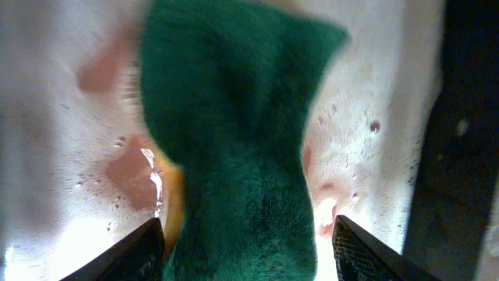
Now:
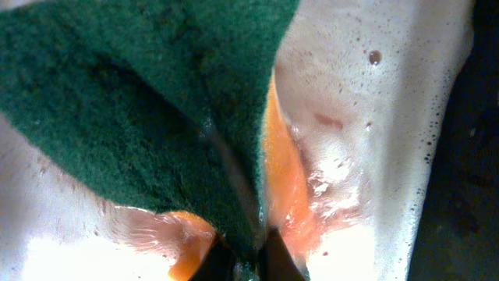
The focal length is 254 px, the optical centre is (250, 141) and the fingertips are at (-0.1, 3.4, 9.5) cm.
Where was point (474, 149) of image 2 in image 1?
[443, 169]
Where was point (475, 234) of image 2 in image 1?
[446, 243]
